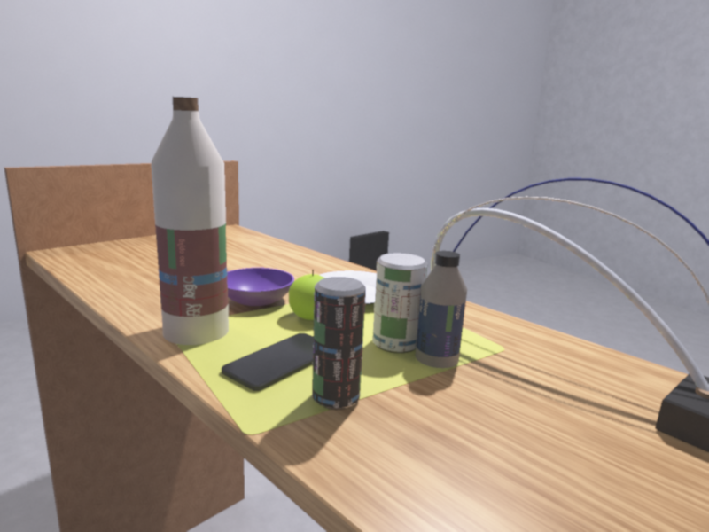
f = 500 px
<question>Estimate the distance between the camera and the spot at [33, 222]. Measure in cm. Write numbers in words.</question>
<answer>One hundred two centimetres.</answer>
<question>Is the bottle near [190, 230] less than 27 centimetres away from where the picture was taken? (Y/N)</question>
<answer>N.</answer>
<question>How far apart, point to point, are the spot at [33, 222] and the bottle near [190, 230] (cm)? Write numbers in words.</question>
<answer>Sixty-two centimetres.</answer>
